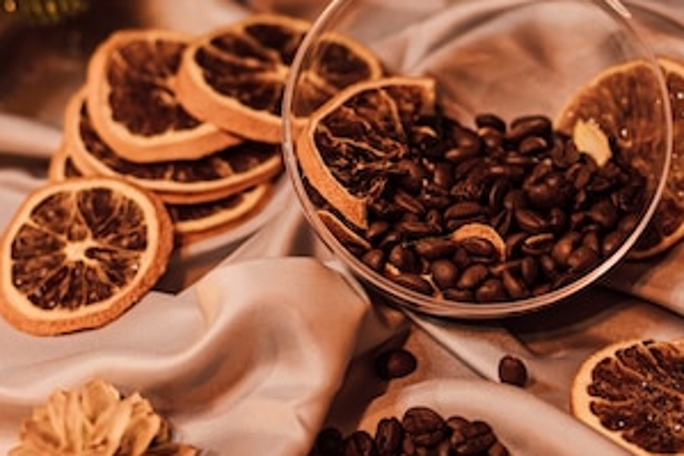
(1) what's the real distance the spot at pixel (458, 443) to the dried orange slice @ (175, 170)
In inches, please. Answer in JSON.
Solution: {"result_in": 5.1}
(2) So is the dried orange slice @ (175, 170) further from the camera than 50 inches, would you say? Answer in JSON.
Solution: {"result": false}
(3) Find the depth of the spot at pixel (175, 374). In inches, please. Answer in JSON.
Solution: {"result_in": 19.3}
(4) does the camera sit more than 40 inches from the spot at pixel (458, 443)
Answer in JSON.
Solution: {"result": false}
